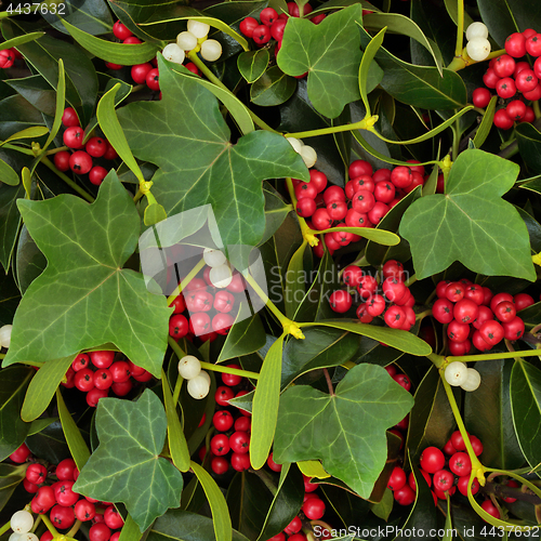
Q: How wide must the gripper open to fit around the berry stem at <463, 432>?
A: Probably around 0.1 in.
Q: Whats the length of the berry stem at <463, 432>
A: It's 1.9 in long.
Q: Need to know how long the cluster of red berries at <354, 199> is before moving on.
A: I'd guess 2.1 in.
